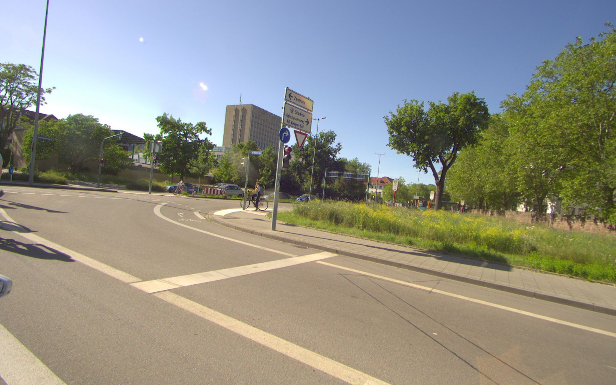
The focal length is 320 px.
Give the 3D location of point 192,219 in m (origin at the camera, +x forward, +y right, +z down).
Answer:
(13.75, -5.08, 0.76)

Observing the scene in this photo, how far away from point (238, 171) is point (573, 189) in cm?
5537

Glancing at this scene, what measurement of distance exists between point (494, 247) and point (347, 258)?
620cm

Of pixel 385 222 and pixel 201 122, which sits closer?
pixel 385 222

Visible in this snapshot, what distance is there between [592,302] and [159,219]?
515 inches

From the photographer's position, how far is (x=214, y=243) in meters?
8.77

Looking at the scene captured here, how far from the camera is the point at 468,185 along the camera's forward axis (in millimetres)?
53216

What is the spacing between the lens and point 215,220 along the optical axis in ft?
45.1

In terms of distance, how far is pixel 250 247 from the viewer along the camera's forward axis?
884cm

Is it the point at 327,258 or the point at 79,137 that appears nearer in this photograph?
the point at 327,258

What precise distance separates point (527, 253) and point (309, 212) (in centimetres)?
930

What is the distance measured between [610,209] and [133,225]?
38231 millimetres

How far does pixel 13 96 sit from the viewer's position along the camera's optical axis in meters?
54.7

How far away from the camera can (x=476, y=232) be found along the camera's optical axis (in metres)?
13.6

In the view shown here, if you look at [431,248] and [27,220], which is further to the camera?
[431,248]

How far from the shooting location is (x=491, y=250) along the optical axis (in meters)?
11.4

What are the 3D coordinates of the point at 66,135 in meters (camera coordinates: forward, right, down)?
(36.49, -27.95, -7.30)

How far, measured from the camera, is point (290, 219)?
48.8ft

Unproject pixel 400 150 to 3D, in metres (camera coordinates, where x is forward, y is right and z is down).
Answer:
(26.20, 7.56, -4.06)

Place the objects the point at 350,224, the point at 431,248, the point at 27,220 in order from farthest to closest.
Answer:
the point at 350,224, the point at 431,248, the point at 27,220

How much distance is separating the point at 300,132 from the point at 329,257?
5560 millimetres

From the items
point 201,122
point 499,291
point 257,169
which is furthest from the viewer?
point 257,169

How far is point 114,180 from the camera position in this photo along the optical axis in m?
43.4
